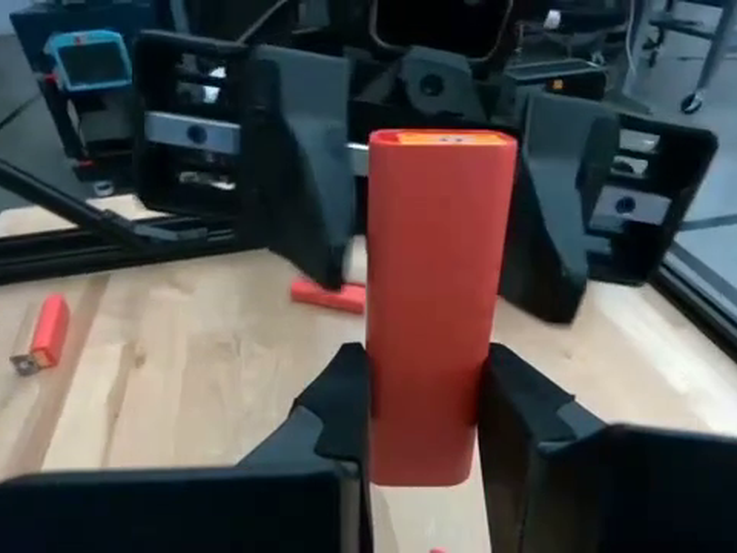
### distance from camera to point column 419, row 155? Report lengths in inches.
3 inches

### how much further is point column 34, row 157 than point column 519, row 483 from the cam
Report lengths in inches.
106 inches

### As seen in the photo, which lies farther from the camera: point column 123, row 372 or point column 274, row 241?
Point column 123, row 372

